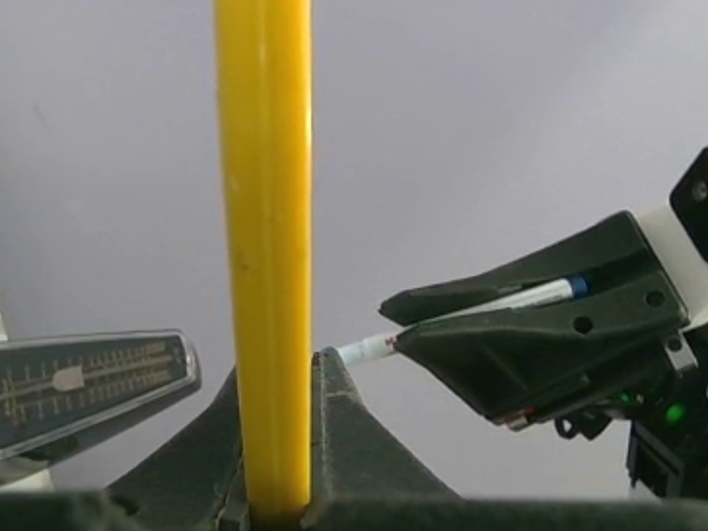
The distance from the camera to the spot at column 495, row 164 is 771 millimetres.
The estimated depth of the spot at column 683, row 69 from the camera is 775 millimetres.
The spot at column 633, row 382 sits 346 millimetres from the camera.
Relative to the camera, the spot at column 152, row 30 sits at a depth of 769 millimetres.
